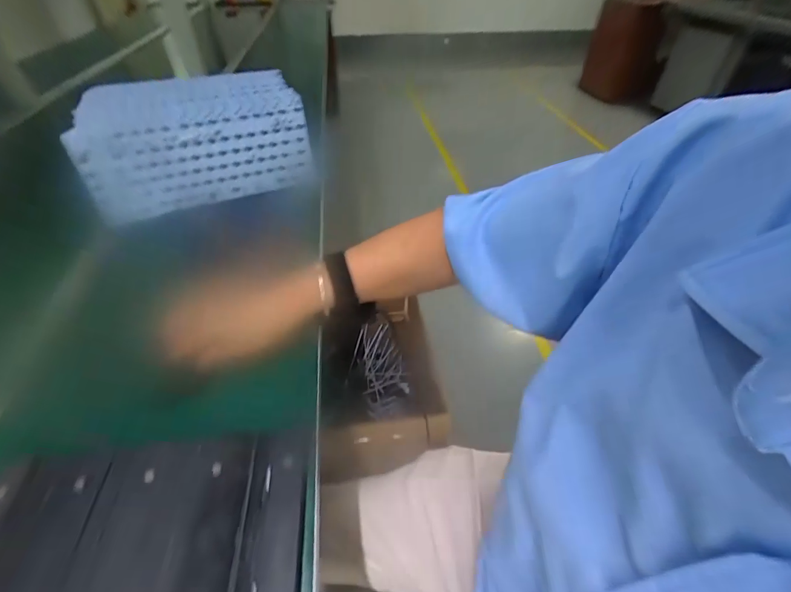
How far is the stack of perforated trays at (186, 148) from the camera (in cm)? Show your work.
Endpoints: (70, 161), (303, 108)
Physical size: about 38.5 cm
Apparent size = sqrt((303 - 70)^2 + (161 - 108)^2) = 239 px
Focal length: about 370 px
Distance = focal length * physical size / apparent size = 370 * 38.5 / 239 = 59.6 cm
